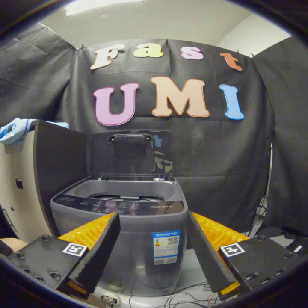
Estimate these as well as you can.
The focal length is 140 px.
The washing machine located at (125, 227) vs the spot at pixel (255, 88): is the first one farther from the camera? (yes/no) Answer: no
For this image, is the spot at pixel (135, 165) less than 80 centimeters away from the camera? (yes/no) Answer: yes
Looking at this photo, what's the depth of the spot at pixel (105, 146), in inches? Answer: 22.3 inches from the camera.
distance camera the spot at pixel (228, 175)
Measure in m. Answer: I'd say 0.779 meters.
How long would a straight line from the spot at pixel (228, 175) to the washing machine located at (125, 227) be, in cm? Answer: ~74.6 centimeters
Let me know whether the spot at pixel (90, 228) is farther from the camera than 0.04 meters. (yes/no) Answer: yes
